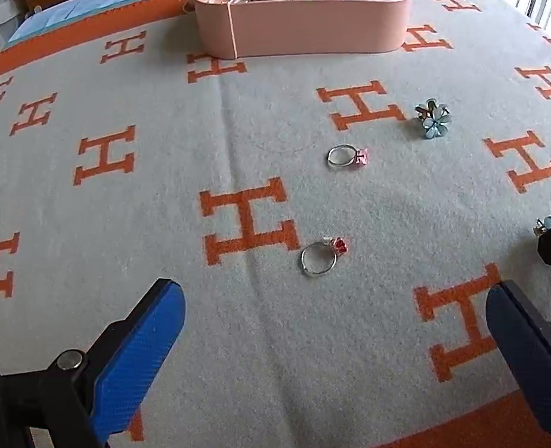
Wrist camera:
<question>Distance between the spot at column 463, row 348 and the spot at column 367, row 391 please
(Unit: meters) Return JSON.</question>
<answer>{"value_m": 0.046}</answer>
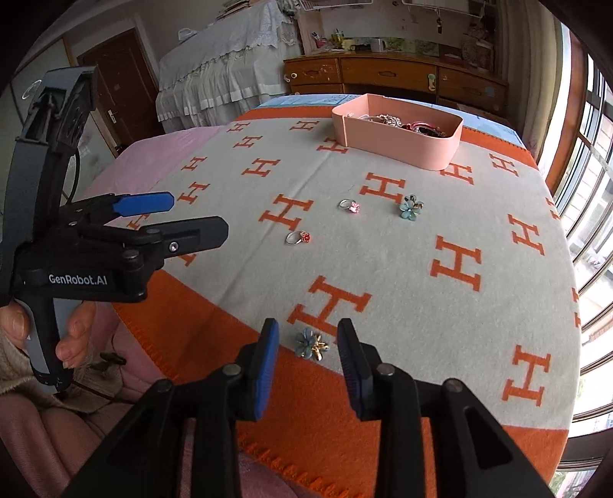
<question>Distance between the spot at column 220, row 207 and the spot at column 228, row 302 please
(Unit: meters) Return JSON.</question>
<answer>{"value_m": 0.135}</answer>
